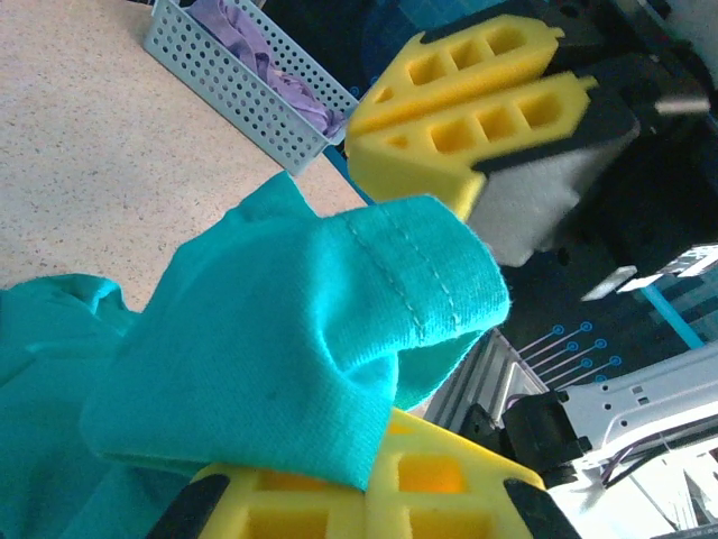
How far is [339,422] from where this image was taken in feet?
0.188

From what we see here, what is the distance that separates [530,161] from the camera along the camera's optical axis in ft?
0.352

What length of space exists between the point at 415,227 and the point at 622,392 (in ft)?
1.394

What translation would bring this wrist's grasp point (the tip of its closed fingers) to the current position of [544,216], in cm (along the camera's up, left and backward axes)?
(5.0, -5.3, -3.5)

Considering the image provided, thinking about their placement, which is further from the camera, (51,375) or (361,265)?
(51,375)

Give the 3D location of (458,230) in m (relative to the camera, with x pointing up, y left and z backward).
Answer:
(0.006, -0.016, -0.072)

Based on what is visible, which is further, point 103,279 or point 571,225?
point 103,279

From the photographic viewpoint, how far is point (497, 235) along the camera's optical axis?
133mm

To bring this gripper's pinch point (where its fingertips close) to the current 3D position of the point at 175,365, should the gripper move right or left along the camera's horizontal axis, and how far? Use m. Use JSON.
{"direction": "left", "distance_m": 0.030}

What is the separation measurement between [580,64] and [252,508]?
0.137 meters

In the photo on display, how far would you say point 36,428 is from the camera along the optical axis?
0.258m

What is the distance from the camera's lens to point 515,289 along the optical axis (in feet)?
2.419

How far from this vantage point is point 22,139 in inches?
15.15

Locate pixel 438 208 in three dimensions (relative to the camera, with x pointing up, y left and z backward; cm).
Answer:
(1.0, -1.4, -7.5)

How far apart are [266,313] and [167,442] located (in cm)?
2.3

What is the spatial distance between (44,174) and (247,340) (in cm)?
41.9

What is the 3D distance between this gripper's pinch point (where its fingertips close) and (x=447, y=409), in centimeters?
50.3

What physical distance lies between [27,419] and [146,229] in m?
0.204

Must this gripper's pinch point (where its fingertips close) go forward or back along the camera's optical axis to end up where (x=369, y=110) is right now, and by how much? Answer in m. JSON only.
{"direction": "forward", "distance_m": 0.032}

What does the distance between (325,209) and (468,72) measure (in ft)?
1.735

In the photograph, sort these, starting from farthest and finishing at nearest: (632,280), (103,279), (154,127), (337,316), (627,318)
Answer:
1. (627,318)
2. (154,127)
3. (103,279)
4. (632,280)
5. (337,316)

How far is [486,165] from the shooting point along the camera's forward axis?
10.9 centimetres

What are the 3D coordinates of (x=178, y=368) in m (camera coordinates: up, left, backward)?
(-0.015, 0.028, -0.067)

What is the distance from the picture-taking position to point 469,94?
123 mm

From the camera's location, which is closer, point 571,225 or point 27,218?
point 571,225

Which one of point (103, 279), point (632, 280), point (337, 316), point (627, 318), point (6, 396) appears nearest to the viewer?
point (337, 316)

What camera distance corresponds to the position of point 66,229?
14.31 inches
